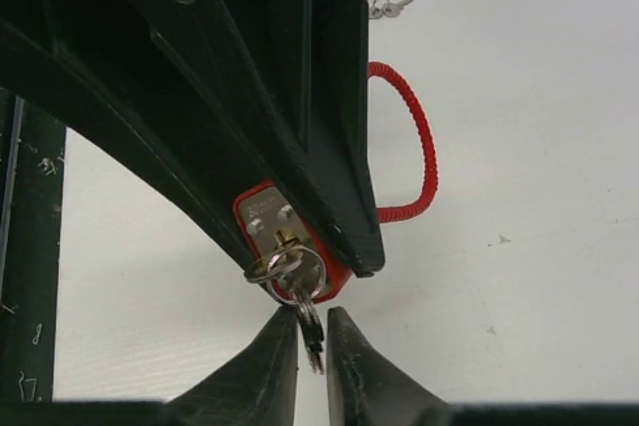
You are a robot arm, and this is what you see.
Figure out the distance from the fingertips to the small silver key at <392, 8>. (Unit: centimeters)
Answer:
35.5
